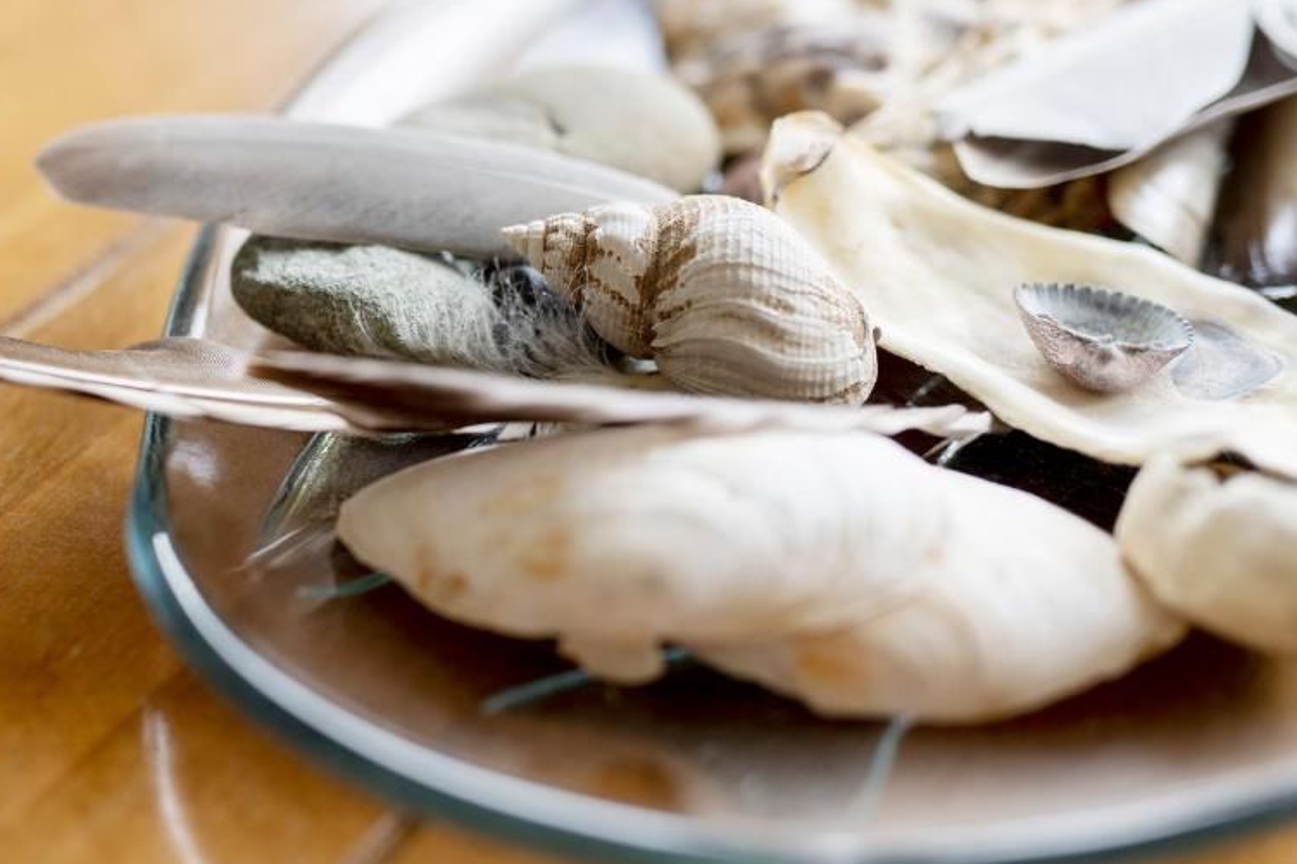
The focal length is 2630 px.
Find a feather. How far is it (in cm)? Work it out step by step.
Location: (328, 180)
Endpoints: (37, 164), (671, 195)
Size in pixels = sqrt((671 - 37)**2 + (195 - 164)**2) = 635 px
Real size ~ 8.0 cm
Distance = focal length * real size / size in pixels = 2630 * 8.0 / 635 = 33.1 cm
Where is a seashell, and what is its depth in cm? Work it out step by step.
Location: (770, 569)
Endpoints: (345, 506), (1178, 626)
Size in pixels = sqrt((1178 - 345)**2 + (626 - 506)**2) = 842 px
Real size ~ 8.6 cm
Distance = focal length * real size / size in pixels = 2630 * 8.6 / 842 = 26.9 cm
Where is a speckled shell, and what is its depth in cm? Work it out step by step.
Location: (711, 297)
Endpoints: (509, 226), (873, 361)
Size in pixels = sqrt((873 - 509)**2 + (361 - 226)**2) = 388 px
Real size ~ 4.4 cm
Distance = focal length * real size / size in pixels = 2630 * 4.4 / 388 = 29.8 cm
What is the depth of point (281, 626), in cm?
27.9
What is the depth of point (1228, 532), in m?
0.269
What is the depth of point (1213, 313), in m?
0.315
